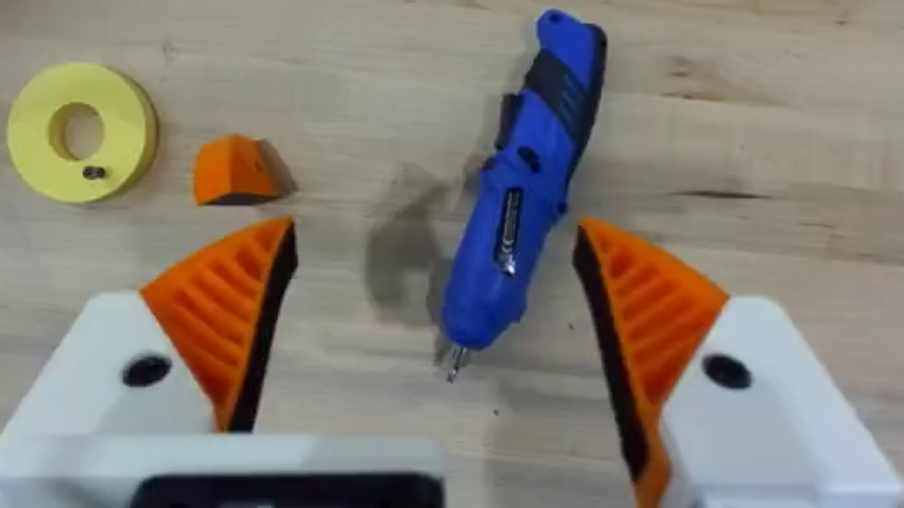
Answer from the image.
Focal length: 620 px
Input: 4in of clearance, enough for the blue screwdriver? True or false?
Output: true
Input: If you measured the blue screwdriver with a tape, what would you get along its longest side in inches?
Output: 7.9in
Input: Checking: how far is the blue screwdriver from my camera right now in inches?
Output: 14.0in
